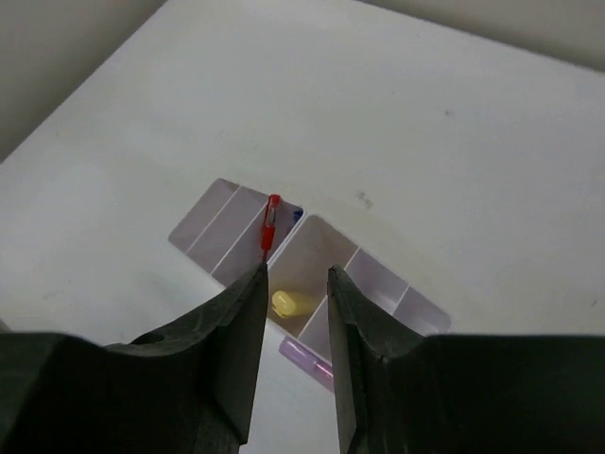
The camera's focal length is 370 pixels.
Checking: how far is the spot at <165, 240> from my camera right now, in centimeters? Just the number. 48.7
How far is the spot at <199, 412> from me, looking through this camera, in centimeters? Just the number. 6.2
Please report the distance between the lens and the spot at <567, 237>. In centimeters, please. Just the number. 40.2
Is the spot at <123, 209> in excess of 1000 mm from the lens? no
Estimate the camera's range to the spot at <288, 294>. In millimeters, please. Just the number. 314
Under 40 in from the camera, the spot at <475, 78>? yes
